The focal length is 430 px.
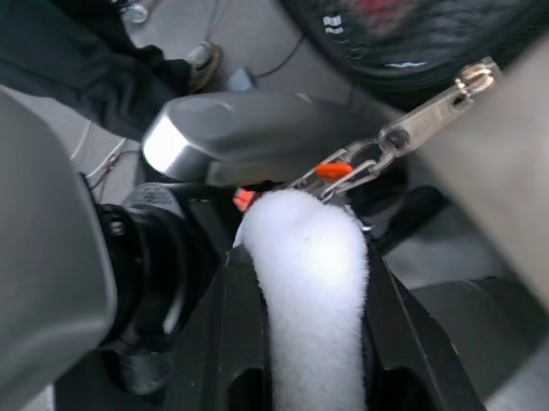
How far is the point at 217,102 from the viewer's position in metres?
0.361

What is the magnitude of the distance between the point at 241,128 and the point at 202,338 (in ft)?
1.020

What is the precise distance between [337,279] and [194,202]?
18.0cm

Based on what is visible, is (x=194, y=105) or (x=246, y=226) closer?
(x=246, y=226)

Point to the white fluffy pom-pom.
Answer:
(312, 279)

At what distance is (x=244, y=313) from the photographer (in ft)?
0.217

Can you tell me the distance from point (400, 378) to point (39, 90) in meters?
0.920

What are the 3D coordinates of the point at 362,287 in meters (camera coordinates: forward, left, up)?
(0.071, -0.015, -0.014)

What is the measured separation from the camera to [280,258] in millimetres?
74

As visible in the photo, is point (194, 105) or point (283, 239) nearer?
point (283, 239)

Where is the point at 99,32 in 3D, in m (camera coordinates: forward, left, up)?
(0.842, 0.355, 0.351)

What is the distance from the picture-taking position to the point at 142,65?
90.1 centimetres

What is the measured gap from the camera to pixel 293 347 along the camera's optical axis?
2.61 inches

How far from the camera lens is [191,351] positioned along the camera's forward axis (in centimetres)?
6.2

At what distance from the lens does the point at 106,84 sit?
83.6 cm

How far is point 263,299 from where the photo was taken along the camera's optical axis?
2.81 inches

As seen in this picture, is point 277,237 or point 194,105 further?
point 194,105
